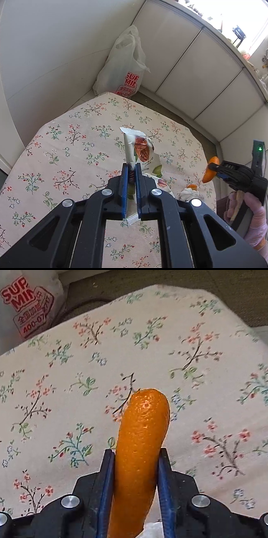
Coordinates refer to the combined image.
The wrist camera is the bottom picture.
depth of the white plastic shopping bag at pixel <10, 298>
About 55.3 cm
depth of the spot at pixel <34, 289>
About 59.6 cm
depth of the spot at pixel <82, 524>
About 7.1 cm
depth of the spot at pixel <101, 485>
About 9.1 cm
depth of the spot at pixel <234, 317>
About 26.7 cm
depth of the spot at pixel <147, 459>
About 10.9 cm
